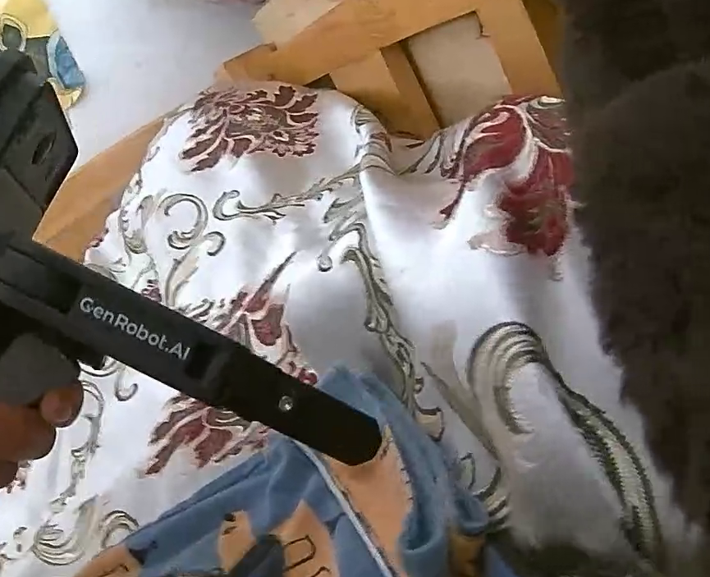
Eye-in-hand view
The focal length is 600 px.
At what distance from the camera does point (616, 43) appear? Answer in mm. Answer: 135 mm
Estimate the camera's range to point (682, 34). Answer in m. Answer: 0.122 m
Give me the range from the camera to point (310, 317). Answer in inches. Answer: 11.2 in
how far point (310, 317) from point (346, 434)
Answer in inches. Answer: 4.0 in
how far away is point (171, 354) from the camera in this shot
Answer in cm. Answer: 16.6 cm
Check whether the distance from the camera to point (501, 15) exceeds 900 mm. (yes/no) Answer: No
